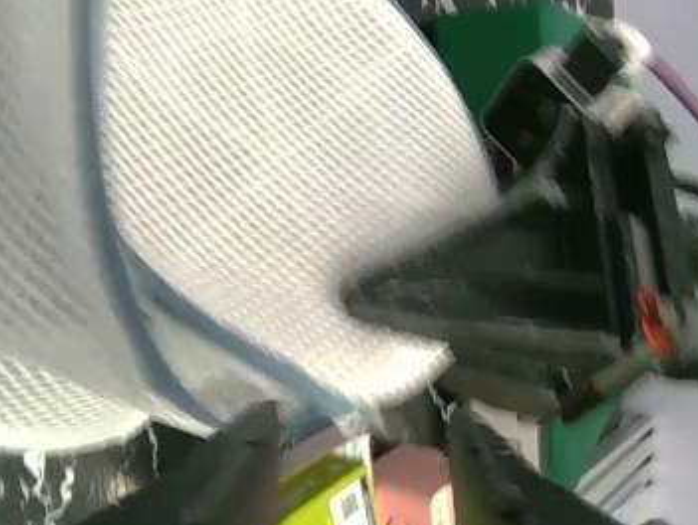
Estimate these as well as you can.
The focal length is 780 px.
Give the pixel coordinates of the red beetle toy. red beetle toy not visible
Report the depth value at the bag at 96,177. about 16.4 cm
